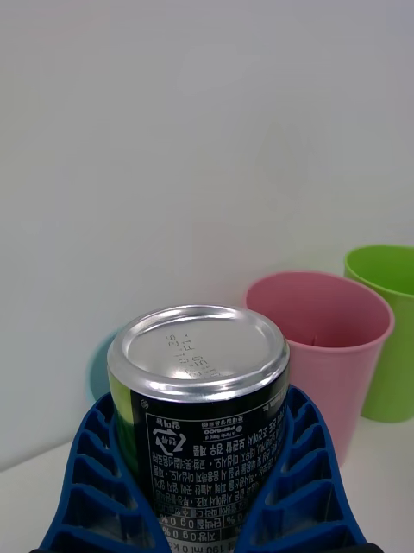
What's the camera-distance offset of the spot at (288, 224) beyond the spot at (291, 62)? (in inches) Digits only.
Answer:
4.0
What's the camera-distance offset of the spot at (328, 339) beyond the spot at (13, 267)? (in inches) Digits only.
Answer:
4.2
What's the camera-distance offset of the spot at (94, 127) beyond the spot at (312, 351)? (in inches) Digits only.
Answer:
2.0
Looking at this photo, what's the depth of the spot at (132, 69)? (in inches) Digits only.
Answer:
14.4
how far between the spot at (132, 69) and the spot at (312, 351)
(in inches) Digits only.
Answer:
13.7
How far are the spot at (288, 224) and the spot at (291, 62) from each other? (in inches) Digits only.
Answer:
8.9
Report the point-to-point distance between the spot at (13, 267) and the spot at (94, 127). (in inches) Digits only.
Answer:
7.1
